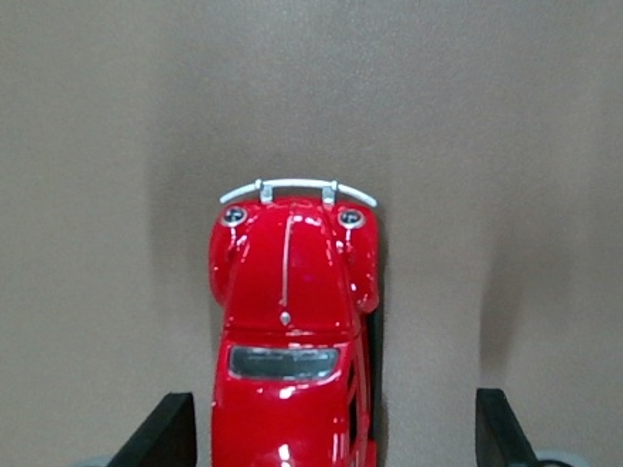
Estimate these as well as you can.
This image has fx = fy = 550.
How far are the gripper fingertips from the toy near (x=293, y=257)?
I'd put it at 5.9 cm.
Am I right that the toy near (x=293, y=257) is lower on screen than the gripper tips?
No.
